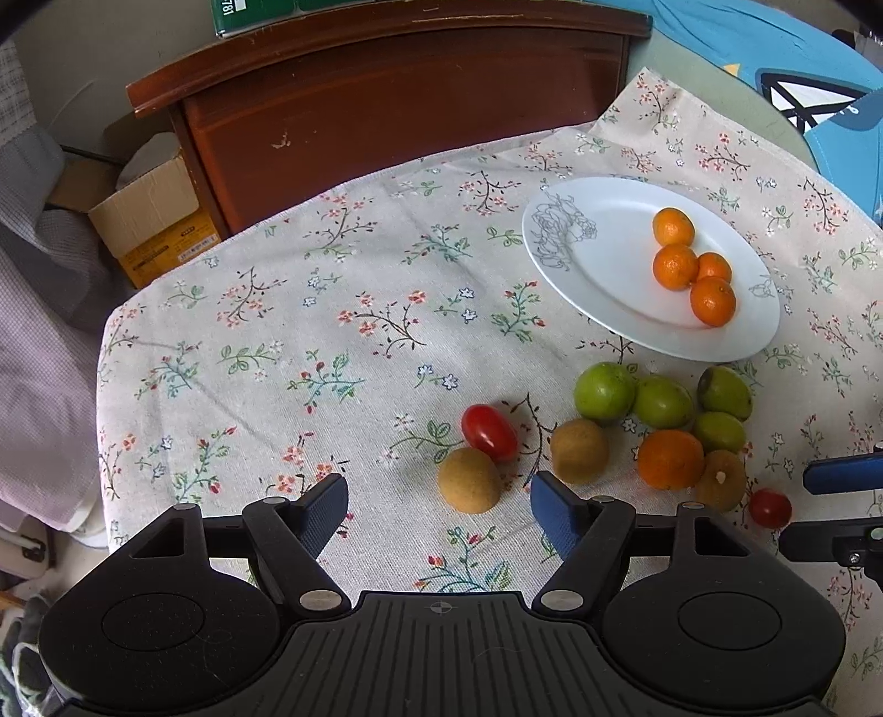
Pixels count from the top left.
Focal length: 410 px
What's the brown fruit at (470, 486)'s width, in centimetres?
2.6cm wide.
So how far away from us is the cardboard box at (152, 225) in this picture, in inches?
Close to 13.5in.
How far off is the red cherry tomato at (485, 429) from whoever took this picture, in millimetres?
Somewhere near 185mm.
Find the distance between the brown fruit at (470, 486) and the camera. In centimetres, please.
Approximately 16.6cm.
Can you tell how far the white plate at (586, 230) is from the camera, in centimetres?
Estimated at 28.3cm.
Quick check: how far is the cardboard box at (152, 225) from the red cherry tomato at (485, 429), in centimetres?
41.6cm or so.
